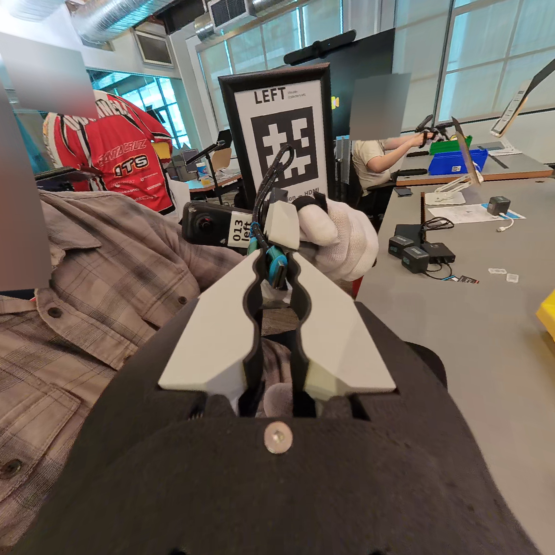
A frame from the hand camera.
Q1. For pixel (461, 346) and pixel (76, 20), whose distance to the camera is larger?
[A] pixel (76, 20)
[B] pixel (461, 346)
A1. [A]

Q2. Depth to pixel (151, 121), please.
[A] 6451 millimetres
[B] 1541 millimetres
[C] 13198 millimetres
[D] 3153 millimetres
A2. [B]

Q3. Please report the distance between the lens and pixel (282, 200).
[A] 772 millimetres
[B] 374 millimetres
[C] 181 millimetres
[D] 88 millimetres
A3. [C]

